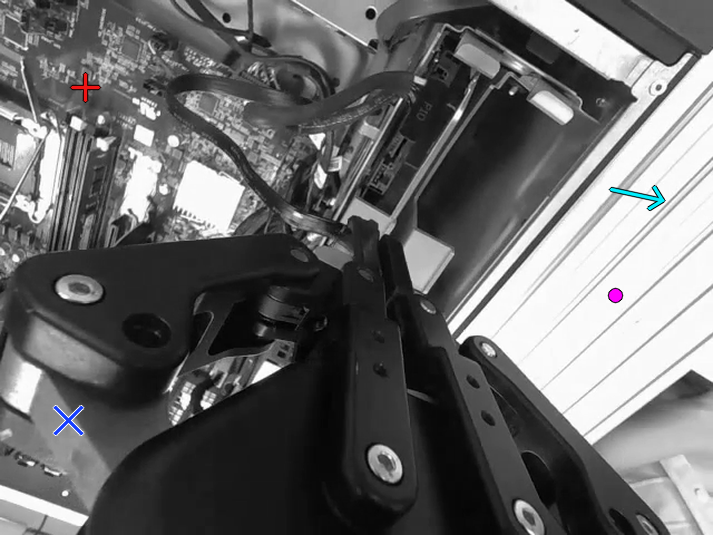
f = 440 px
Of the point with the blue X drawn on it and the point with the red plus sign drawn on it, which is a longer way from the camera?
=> point with the red plus sign drawn on it
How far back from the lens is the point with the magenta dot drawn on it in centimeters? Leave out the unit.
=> 36.7
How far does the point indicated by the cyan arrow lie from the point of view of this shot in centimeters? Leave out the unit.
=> 32.3
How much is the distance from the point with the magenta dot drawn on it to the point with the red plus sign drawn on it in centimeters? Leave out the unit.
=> 44.1
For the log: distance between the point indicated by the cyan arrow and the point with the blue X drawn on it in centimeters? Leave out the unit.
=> 38.1
